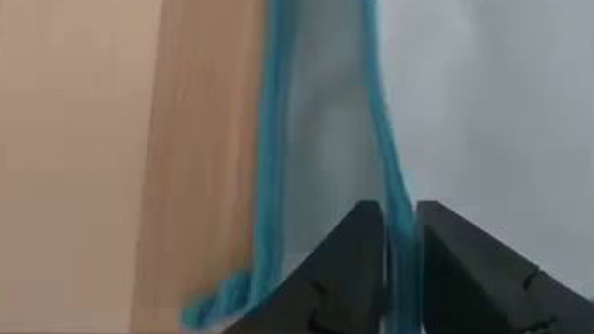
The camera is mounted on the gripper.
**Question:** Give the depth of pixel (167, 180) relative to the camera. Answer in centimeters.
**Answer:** I'd estimate 13.7cm.

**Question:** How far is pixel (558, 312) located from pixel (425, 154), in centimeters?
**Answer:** I'd say 8.0cm.

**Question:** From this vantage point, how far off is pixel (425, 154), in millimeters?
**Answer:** I'd estimate 140mm.

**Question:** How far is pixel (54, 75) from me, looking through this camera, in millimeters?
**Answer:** Close to 134mm.

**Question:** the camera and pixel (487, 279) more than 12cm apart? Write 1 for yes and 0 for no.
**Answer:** 0

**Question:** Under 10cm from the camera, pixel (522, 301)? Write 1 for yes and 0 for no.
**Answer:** 1

